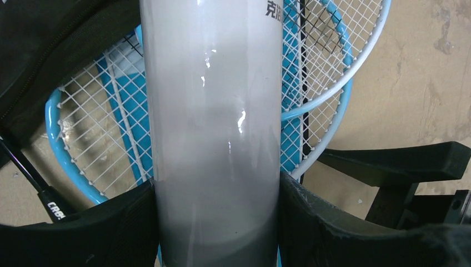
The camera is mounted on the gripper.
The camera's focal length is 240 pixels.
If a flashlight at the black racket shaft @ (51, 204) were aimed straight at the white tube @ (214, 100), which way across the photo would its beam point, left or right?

right

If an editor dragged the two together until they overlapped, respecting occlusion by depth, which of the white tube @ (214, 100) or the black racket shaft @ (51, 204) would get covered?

the black racket shaft

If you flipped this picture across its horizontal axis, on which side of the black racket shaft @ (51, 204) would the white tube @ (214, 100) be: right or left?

right

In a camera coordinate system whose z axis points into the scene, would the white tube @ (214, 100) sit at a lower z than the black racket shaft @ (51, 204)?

yes

